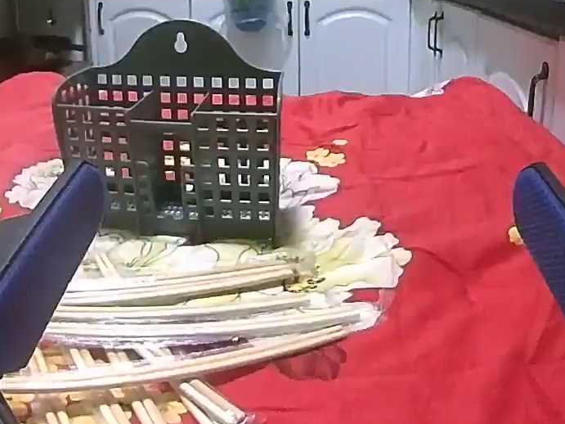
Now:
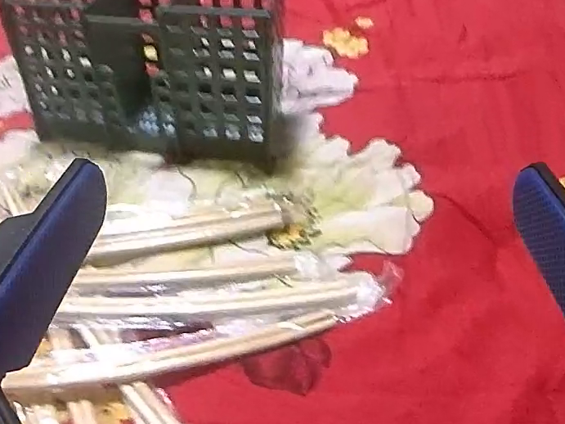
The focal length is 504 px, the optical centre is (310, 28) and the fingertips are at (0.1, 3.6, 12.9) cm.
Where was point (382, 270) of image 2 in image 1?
[378, 298]
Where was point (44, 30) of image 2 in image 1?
[91, 130]
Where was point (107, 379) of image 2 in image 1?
[161, 379]
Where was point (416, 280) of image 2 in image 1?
[405, 304]
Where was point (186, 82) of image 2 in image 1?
[210, 173]
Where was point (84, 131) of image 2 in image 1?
[118, 218]
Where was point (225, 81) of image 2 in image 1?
[242, 171]
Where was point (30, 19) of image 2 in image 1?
[78, 120]
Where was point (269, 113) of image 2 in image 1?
[275, 199]
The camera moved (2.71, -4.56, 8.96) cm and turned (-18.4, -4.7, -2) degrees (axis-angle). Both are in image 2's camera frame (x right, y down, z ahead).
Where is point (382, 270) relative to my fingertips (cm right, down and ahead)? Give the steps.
In image 1: (378, 298)
Lens distortion: too large to triangulate
Depth by eye ≈ 23.0 cm
Right of the camera ≈ 3.7 cm
Down from the camera ≈ 12.1 cm
From the fingertips = (right, down, depth) - fingertips = (3.7, 12.1, 23.0) - (0.1, 3.6, 12.9) = (3.6, 8.5, 10.1) cm
Would closing now pinch that exact spot? no
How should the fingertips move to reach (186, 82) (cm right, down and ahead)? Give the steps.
In image 1: (210, 173)
Lens distortion: too large to triangulate
Depth by eye ≈ 28.6 cm
Right of the camera ≈ -7.2 cm
Down from the camera ≈ 3.1 cm
From the fingertips = (right, down, depth) - fingertips = (-7.2, 3.1, 28.6) - (0.1, 3.6, 12.9) = (-7.3, -0.5, 15.7) cm
Would closing now pinch that exact spot? no
